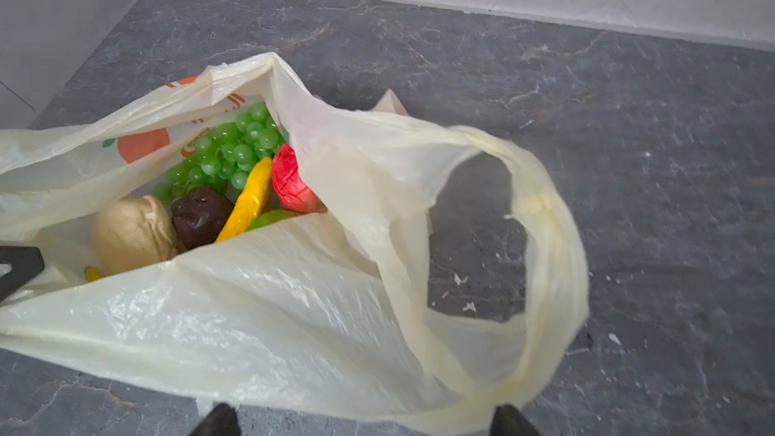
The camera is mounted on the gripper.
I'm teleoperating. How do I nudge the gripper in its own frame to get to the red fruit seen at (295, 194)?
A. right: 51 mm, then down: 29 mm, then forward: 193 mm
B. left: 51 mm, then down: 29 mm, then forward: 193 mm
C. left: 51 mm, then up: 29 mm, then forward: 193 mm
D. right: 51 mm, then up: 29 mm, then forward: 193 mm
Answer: B.
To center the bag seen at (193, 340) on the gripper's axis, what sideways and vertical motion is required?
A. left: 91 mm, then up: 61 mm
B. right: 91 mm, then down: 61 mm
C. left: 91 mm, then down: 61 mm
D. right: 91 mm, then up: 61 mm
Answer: C.
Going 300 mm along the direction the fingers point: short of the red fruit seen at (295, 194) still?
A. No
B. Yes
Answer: A.
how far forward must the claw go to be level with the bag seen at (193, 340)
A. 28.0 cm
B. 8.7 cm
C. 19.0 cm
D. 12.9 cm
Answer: B.
